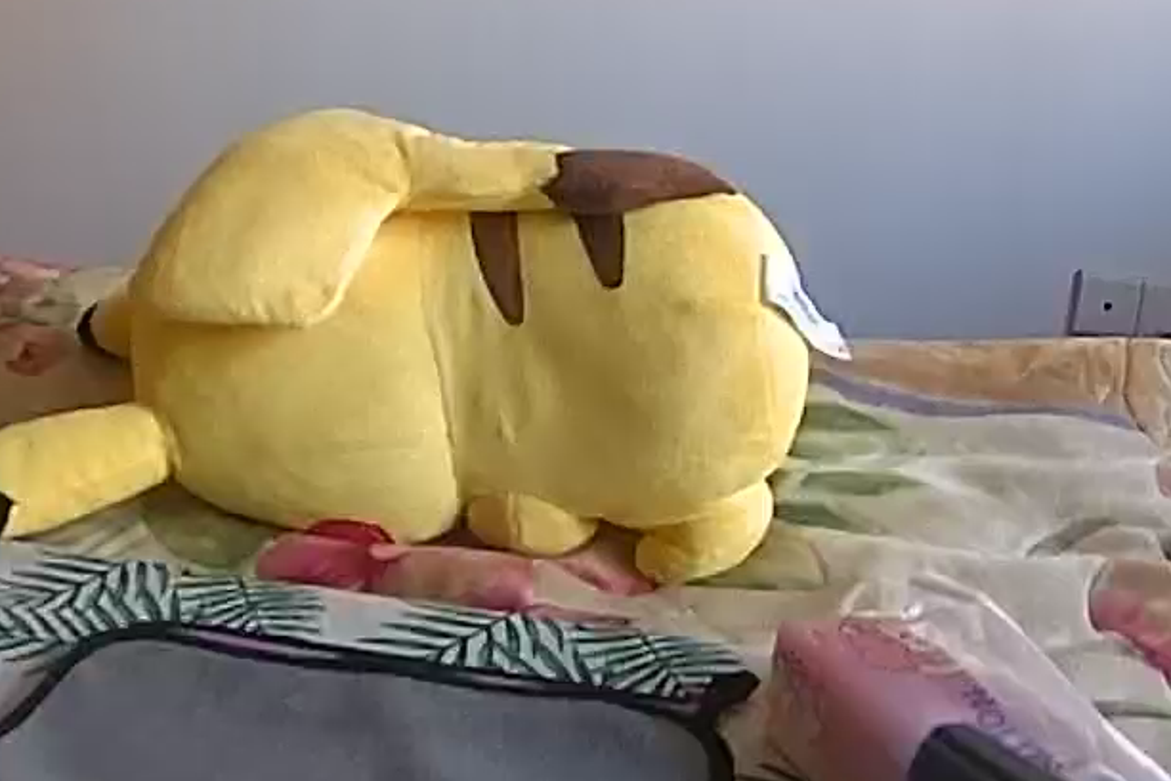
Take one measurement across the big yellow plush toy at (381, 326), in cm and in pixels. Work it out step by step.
True size ~ 22.2 cm
Edges: (370, 522), (394, 121)
Size in pixels = sqrt((394 - 370)**2 + (522 - 121)**2) = 402 px
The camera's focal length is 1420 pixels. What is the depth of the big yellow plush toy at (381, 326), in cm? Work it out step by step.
Depth = focal length * true size / size in pixels = 1420 * 22.2 / 402 = 78.4 cm
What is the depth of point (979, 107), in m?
1.607
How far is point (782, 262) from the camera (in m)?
0.750
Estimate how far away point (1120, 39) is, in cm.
152.1
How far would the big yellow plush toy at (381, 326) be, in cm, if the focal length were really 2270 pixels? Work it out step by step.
Depth = focal length * true size / size in pixels = 2270 * 22.2 / 402 = 125.4 cm
